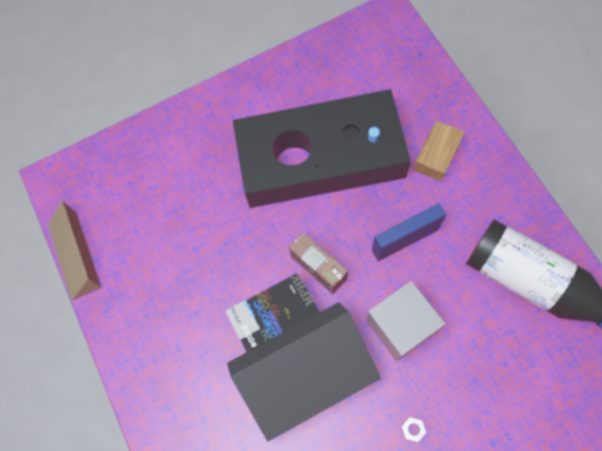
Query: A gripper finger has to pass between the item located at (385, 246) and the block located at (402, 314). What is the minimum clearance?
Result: 4.3cm
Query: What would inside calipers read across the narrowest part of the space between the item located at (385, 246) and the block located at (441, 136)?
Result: 4.6cm
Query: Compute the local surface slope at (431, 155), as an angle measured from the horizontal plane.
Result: 0 degrees
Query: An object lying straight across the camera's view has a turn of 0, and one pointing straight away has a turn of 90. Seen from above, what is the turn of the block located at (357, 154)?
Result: 10 degrees
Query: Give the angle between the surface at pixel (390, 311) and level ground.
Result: 0 degrees
